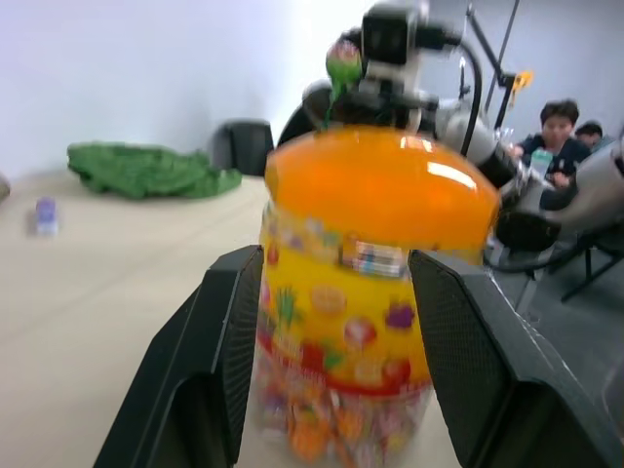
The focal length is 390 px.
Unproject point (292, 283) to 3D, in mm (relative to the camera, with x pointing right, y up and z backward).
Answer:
(-10, -25, -204)

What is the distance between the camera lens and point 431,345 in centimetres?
8.6

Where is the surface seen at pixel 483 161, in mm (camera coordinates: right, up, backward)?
(177, 77, -395)

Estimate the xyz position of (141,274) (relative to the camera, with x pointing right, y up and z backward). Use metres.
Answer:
(-0.197, -0.045, -0.444)

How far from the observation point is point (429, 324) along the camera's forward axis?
0.09 m

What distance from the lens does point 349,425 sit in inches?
8.80

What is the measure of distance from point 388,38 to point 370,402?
0.849 ft

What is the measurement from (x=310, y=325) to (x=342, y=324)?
0.059 ft

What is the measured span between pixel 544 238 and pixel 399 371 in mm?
286

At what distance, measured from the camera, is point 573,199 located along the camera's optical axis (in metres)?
0.41

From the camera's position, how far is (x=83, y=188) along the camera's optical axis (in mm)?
686

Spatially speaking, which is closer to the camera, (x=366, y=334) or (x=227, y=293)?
(x=227, y=293)

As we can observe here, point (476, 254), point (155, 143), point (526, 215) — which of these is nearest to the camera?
point (476, 254)

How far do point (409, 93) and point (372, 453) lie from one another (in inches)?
10.40

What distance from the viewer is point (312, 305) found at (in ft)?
0.66

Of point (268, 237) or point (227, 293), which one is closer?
point (227, 293)

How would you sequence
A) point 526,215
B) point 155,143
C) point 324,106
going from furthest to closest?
point 155,143 → point 526,215 → point 324,106

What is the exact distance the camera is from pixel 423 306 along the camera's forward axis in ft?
0.31

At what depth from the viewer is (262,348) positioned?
23.6 cm

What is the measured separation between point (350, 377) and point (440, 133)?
0.830 feet

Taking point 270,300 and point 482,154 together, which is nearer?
point 270,300

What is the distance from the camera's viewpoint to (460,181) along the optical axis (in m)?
0.18

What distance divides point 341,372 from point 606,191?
357 millimetres
